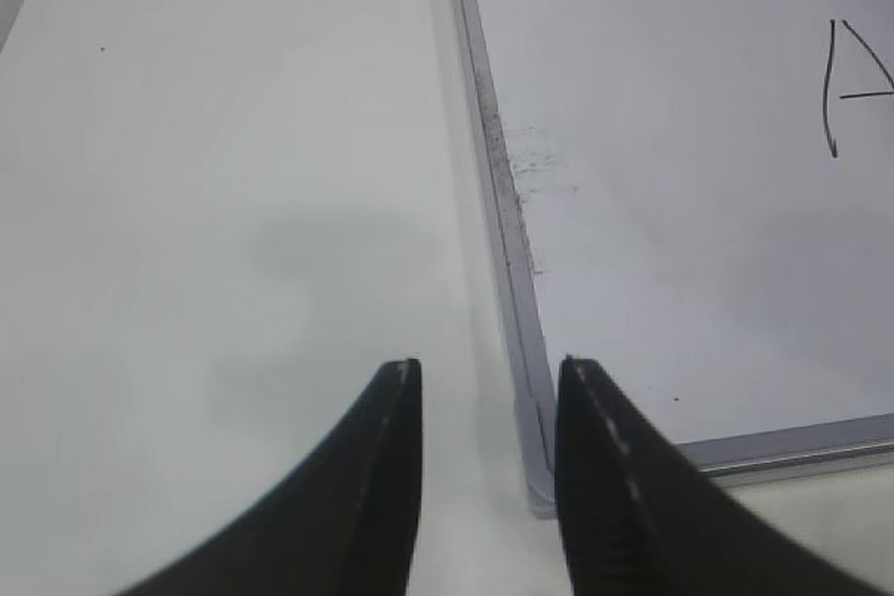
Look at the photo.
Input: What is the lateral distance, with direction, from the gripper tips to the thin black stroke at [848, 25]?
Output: 23.0 centimetres to the right or so.
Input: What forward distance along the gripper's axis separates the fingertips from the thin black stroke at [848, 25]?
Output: 37.5 centimetres ahead.
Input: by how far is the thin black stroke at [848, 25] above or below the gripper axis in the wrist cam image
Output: About 2.1 centimetres up.
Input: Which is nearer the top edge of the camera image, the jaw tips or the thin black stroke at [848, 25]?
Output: The thin black stroke at [848, 25] is closer to the top edge than the jaw tips.
